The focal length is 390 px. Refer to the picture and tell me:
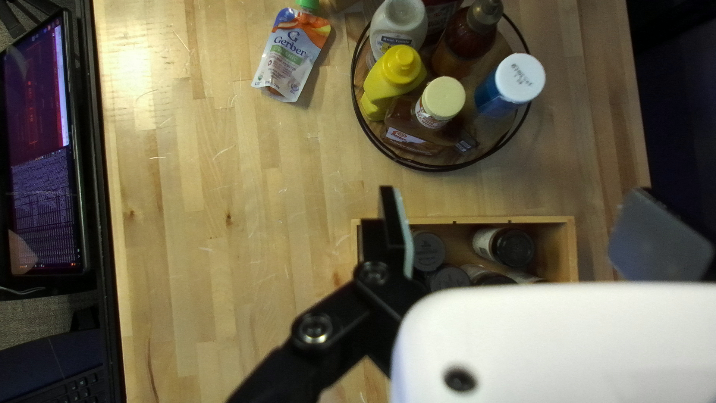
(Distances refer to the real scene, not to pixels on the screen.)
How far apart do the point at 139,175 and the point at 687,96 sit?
889 millimetres

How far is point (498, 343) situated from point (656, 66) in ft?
2.88

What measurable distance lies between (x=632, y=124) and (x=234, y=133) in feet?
1.87

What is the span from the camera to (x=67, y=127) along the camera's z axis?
53.5 cm

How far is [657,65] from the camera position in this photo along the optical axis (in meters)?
0.72

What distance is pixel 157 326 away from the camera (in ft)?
1.77

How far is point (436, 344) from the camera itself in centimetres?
7.9

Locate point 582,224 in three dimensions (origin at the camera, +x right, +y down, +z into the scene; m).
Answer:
(0.329, 0.041, 0.554)

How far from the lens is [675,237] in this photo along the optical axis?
12.5 cm

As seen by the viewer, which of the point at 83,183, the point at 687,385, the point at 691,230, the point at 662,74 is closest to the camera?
the point at 687,385

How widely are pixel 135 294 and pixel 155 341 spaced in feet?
0.23

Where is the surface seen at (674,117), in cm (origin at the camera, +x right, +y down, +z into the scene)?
(57.4, -13.7, 69.2)

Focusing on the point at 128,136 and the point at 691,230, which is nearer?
the point at 691,230

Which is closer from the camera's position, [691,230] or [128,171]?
[691,230]

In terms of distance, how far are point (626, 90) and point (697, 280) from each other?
56.4 centimetres

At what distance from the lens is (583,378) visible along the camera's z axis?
0.07 meters

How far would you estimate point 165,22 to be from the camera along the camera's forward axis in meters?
0.56

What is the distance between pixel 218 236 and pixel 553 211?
0.47 meters

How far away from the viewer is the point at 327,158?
0.55m

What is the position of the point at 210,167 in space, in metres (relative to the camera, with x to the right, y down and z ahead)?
(-0.196, -0.039, 0.549)

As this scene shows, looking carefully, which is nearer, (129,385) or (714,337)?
(714,337)

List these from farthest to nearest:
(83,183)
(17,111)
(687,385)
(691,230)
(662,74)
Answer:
(662,74)
(17,111)
(83,183)
(691,230)
(687,385)

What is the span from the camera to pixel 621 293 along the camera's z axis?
0.09 meters
